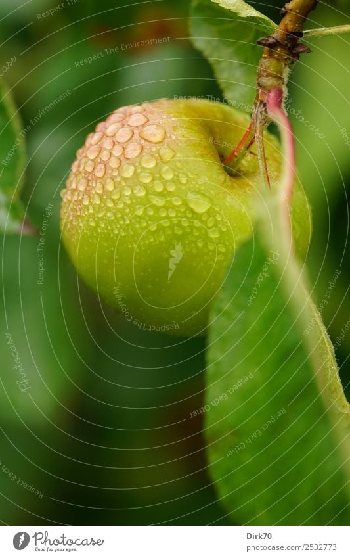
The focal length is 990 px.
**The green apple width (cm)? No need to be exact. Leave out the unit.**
6

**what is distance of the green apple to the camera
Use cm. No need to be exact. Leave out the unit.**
24

